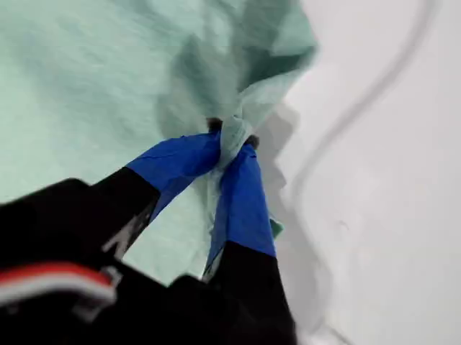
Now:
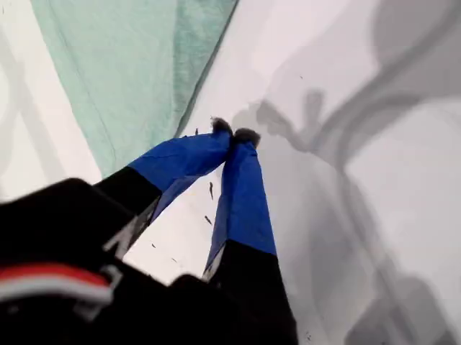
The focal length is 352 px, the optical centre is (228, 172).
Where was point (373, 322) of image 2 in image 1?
out of view
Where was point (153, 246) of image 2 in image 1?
out of view
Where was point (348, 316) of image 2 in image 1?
out of view
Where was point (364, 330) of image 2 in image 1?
out of view
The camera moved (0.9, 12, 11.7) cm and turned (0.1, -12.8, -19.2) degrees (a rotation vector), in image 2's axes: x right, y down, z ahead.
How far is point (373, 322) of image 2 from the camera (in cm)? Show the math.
Same point in image 1: out of view, so can't triangulate
Depth ≈ 17.6 cm
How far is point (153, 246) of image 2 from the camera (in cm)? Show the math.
Same point in image 1: out of view, so can't triangulate
Depth ≈ 26.2 cm
